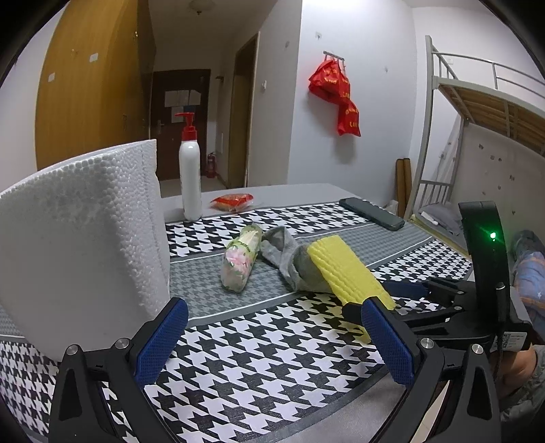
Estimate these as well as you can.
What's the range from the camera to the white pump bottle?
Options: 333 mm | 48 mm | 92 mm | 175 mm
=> 333 mm
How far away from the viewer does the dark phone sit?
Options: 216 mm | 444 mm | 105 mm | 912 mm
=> 444 mm
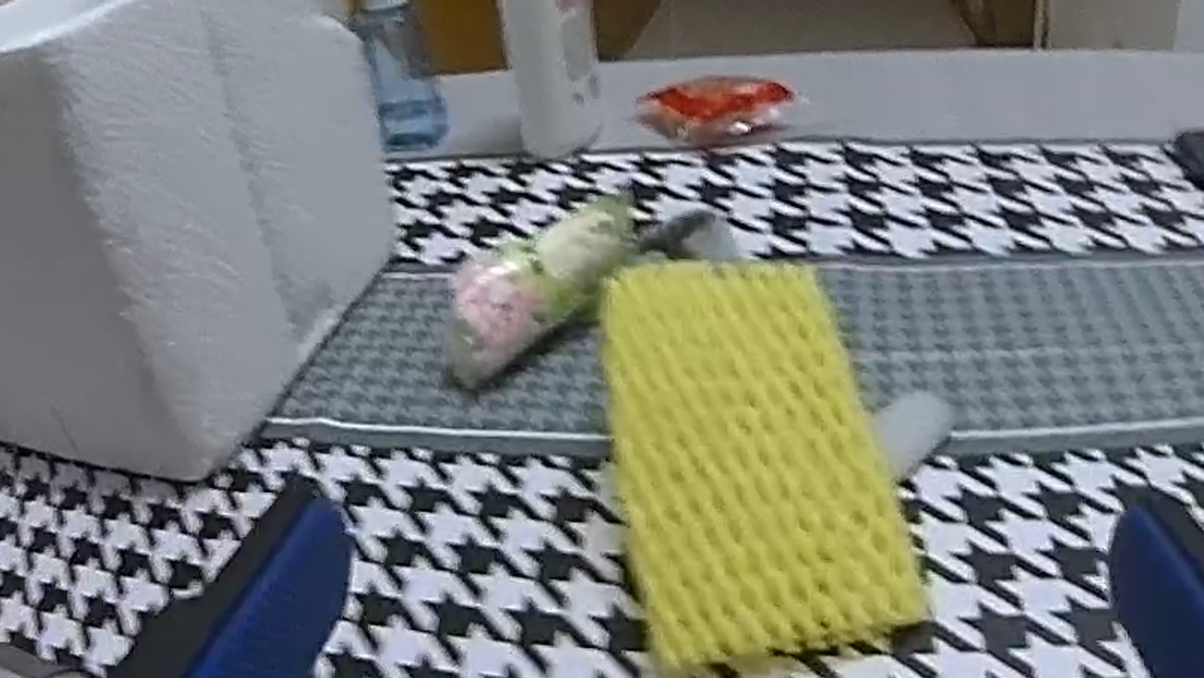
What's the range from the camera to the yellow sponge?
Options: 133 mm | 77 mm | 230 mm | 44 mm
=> 230 mm
